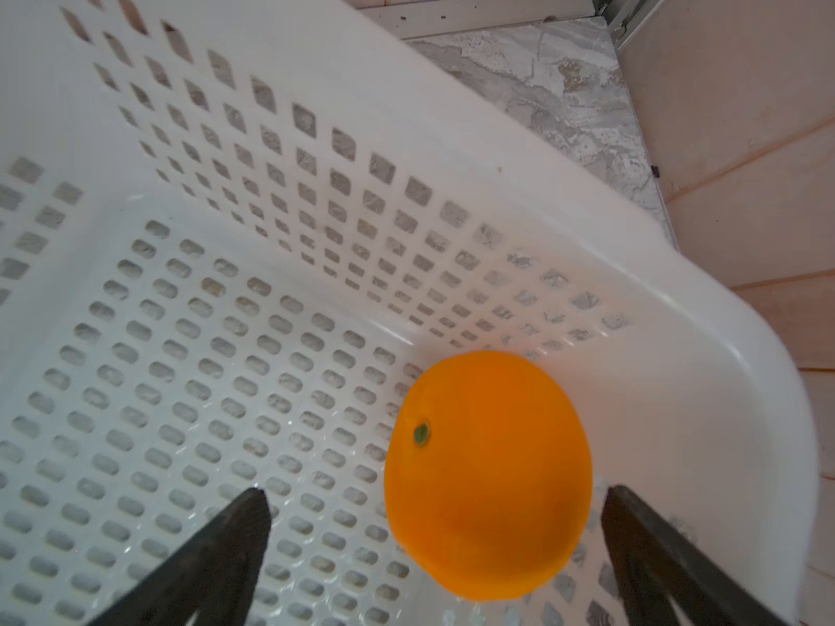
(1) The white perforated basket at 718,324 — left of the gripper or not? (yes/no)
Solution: No
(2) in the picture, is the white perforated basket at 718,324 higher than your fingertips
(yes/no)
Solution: Yes.
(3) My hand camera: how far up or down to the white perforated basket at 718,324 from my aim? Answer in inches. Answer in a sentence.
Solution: Shift 1.7 inches up to line up.
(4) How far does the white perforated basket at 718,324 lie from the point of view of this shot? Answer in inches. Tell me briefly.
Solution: Close to 3.5 inches.
